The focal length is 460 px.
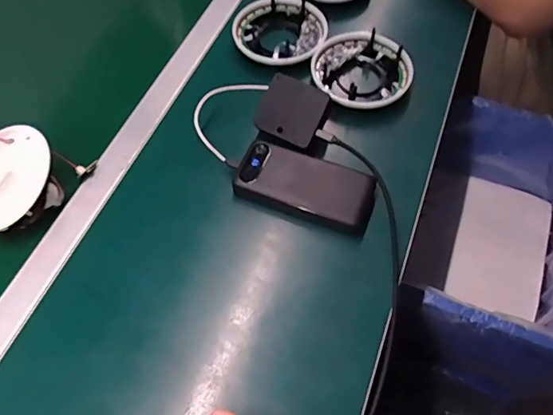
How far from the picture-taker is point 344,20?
0.770 m

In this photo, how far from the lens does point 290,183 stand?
1.732 ft

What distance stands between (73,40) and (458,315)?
1.357 metres

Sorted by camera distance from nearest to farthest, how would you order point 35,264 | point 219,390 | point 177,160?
point 219,390 → point 35,264 → point 177,160

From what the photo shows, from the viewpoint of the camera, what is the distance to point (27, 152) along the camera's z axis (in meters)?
0.503

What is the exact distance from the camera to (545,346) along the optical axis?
1.996 feet

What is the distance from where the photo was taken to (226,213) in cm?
55.3

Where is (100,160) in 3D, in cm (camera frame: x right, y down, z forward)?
(-21.9, -5.8, 57.7)

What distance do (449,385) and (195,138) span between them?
26.28 inches

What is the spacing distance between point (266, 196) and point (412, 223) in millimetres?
167

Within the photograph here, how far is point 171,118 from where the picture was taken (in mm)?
588

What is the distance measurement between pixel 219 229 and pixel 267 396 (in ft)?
0.639

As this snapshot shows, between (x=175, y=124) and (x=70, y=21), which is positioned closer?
(x=175, y=124)

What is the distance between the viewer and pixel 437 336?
0.705 m

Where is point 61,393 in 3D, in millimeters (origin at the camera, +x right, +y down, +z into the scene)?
(-212, 183, 458)

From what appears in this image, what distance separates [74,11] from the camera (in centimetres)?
137.8

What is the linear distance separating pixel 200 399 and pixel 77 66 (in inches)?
52.22

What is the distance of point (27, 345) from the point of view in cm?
47.4

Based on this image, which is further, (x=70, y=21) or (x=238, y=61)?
(x=70, y=21)

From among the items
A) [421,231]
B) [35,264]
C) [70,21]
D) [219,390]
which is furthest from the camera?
[70,21]

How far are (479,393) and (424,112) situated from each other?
0.531 m

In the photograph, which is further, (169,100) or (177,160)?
(169,100)

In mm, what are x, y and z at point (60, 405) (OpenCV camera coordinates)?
(-212, 193, 453)
